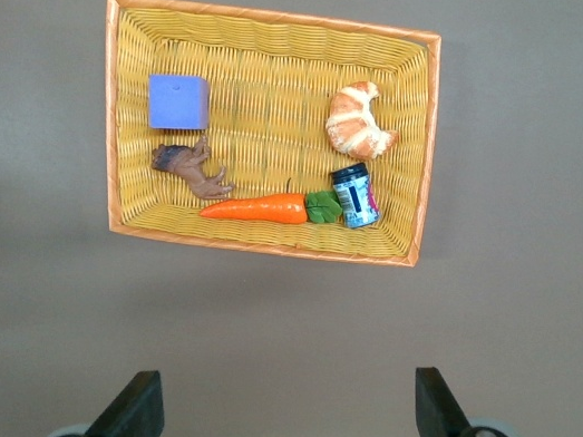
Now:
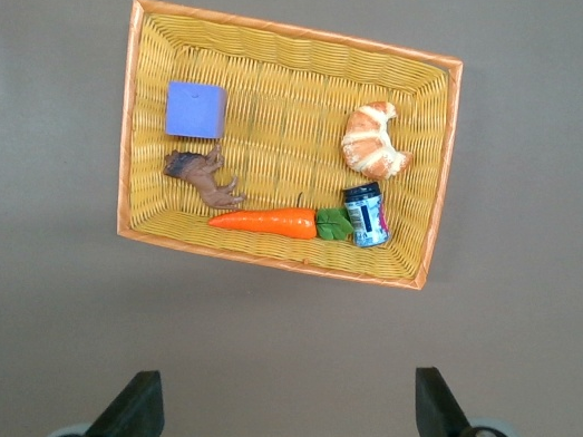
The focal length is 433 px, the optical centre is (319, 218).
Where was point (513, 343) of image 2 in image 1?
[510, 315]
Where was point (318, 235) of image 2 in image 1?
[308, 219]
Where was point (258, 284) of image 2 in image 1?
[253, 272]
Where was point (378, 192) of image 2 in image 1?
[365, 172]
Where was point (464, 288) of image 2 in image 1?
[458, 263]
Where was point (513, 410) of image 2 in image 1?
[514, 381]
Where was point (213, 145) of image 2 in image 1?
[199, 136]
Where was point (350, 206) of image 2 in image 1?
[338, 188]
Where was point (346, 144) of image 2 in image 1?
[330, 126]
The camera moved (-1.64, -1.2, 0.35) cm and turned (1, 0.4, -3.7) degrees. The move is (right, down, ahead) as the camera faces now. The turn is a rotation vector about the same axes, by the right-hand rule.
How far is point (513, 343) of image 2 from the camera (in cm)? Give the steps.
In image 1: (510, 315)
Lens distortion: small
With the camera's turn undone = (510, 315) rotated by (-1, -0.4, 3.7) degrees = (500, 335)
Shift in x = 500 - 513 = -13 px
Pixels from centre = 500 - 319 = 181 px
Depth = (focal length * move right - pixels from centre * move ahead) / shift = (433 * (-1.64) - 181 * 0.35) / (-13) = (-710.12 - 63.35) / (-13) = -773.47 / (-13) = 59.5 cm
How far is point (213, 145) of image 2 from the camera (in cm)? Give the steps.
In image 1: (199, 136)
Lens distortion: small
With the camera's turn undone = (199, 136) rotated by (-1, -0.4, 3.7) degrees = (201, 136)
Shift in x = 201 - 213 = -12 px
Pixels from centre = 201 - 319 = -118 px
Depth = (focal length * move right - pixels from centre * move ahead) / shift = (433 * (-1.64) - (-118) * 0.35) / (-12) = (-710.12 - (-41.3)) / (-12) = -668.82 / (-12) = 55.7 cm
